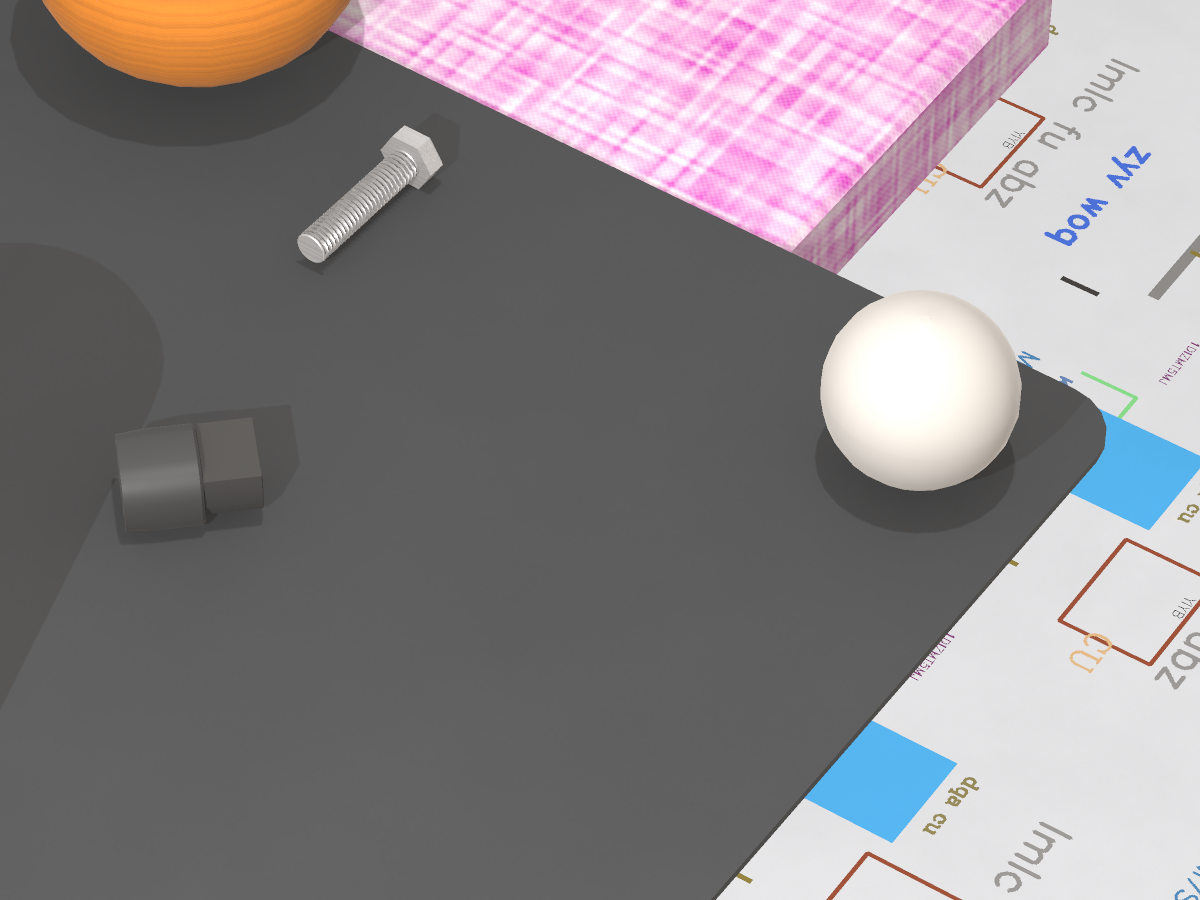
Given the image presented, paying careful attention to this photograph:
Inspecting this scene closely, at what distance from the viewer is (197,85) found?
3.846ft

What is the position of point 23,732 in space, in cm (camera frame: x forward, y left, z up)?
(105.7, 11.9, -5.8)

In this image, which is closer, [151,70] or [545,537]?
[545,537]

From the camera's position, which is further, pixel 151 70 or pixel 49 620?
pixel 151 70

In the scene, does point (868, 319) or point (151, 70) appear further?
point (151, 70)

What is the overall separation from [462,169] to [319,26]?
4.6 centimetres

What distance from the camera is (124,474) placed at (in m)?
1.08

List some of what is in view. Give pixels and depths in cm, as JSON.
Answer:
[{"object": "bolt", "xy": [372, 192], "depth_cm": 115.5}]

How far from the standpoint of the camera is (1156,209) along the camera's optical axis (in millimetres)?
2162

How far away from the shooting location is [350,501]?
1.10m

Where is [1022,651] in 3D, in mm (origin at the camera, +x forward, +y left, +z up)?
(1991, -164, -78)

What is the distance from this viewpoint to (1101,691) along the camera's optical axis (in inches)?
77.85

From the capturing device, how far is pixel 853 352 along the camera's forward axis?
3.550 feet

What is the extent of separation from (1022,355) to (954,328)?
1.03 meters

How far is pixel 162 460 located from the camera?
1085 millimetres

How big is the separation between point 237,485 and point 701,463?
10.1 centimetres

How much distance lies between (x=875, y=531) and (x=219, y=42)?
190 mm

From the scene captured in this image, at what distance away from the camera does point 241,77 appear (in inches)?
46.10
